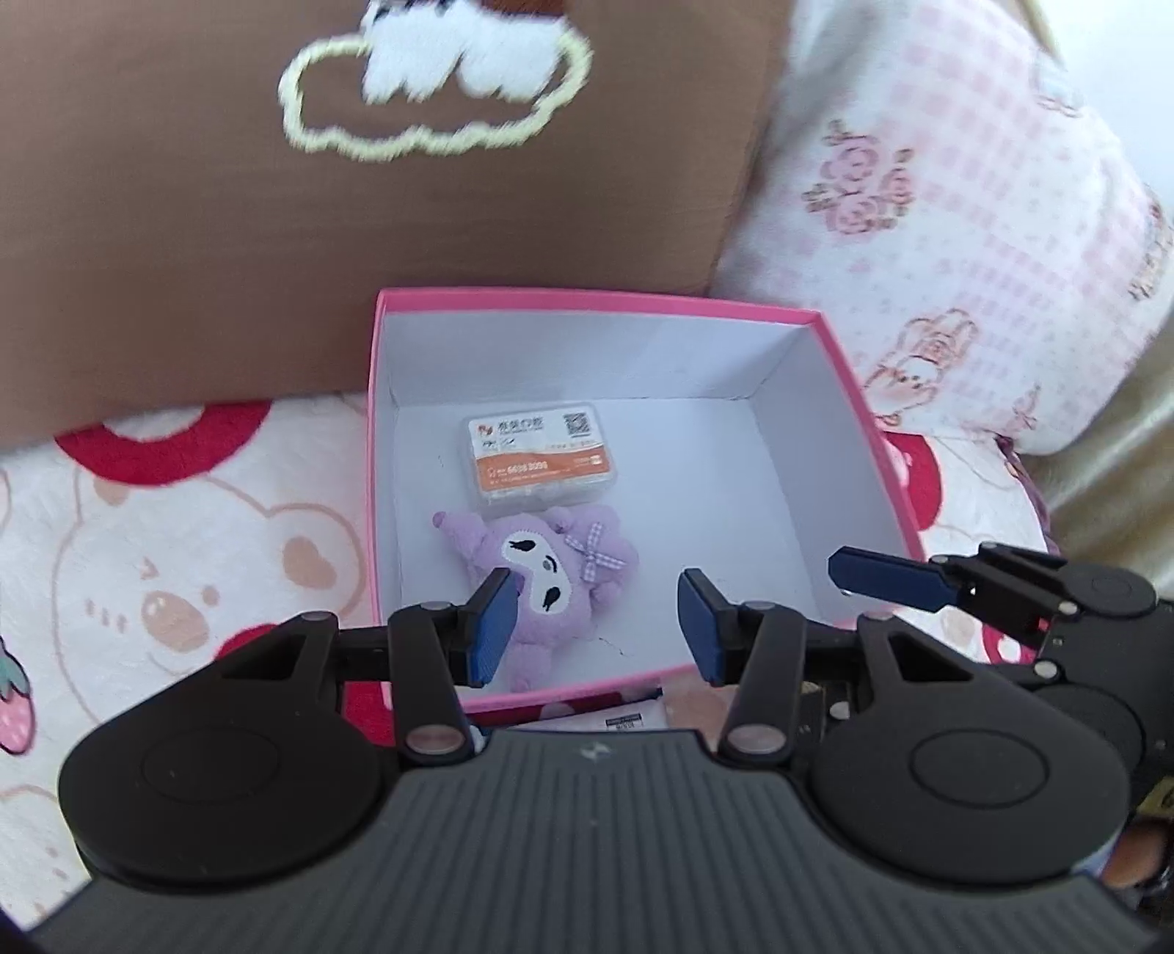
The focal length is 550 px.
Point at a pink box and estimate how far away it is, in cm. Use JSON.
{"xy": [748, 448], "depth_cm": 41.3}
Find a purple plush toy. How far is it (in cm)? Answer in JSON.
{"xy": [577, 568], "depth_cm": 29.6}
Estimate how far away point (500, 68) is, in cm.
21.1
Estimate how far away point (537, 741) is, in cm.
5.8
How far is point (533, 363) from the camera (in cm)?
34.4
